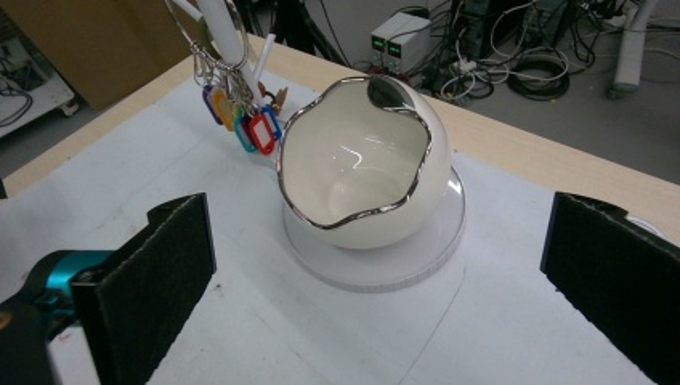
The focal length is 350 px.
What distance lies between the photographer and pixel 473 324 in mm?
255

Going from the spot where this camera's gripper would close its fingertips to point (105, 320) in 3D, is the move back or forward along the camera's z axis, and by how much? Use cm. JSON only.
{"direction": "back", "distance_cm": 5.8}

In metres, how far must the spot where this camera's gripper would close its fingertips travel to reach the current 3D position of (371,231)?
0.121

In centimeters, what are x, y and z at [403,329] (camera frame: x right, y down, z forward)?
(4.7, 10.3, 26.0)

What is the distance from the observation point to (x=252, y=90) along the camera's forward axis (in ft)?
1.075

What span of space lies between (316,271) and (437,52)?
4.656 feet

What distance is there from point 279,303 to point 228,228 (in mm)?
97

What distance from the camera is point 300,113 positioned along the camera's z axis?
28.8cm

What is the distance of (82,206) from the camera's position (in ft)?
1.276

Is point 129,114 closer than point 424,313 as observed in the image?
No

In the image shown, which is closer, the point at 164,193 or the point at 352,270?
the point at 352,270

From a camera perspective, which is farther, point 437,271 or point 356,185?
point 356,185

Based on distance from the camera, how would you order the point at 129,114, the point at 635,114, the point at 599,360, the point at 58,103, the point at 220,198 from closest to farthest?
the point at 599,360
the point at 220,198
the point at 129,114
the point at 635,114
the point at 58,103

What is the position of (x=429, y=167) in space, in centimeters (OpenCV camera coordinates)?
(5.6, -1.5, 22.1)

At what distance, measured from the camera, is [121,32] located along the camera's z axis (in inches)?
61.71

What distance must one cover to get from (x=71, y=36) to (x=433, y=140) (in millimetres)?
1814

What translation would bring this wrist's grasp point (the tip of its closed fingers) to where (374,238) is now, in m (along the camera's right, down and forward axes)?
(0.015, 0.025, 0.126)

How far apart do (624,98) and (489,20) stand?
0.553 m

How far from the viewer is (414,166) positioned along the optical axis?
28.3 centimetres

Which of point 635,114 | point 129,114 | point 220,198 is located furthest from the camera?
point 635,114

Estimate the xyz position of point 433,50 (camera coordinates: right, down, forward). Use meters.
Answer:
(0.399, -0.602, 1.480)

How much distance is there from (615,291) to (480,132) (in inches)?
13.57

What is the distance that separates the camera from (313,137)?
0.296 meters

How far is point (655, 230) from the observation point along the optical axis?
0.283m

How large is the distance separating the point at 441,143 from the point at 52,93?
2.073 meters

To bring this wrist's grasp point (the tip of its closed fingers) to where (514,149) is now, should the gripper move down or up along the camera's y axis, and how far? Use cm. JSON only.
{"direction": "up", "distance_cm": 5.1}

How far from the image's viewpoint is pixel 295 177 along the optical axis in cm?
28.5
